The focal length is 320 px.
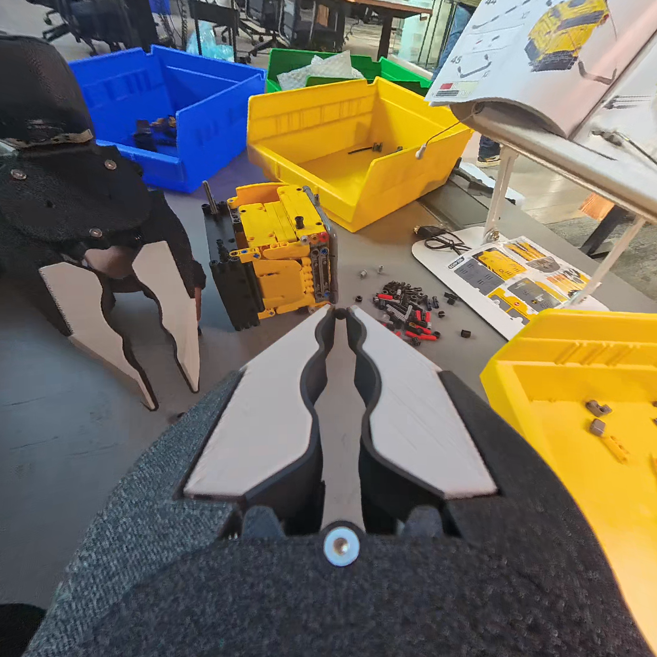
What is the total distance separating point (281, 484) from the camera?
6.5 centimetres

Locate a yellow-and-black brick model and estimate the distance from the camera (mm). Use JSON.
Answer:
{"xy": [277, 253], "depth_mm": 265}

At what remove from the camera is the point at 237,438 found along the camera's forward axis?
0.07 meters

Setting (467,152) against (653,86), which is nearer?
(653,86)

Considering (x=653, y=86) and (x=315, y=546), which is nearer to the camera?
(x=315, y=546)

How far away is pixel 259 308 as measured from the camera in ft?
0.98

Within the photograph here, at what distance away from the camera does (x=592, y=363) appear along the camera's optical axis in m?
0.25

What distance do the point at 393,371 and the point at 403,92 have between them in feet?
2.08

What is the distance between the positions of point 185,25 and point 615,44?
4.12 metres

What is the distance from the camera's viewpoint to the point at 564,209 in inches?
86.07

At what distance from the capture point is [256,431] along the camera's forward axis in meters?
0.08

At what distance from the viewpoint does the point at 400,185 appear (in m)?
0.45

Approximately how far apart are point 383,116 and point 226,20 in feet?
6.39

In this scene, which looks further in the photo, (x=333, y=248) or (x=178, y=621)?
(x=333, y=248)

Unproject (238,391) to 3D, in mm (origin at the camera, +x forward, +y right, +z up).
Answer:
(88, -24, -18)

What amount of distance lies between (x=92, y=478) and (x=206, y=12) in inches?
96.89

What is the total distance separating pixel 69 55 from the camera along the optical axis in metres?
3.14

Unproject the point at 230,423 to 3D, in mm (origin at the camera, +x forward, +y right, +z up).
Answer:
(79, -24, -23)
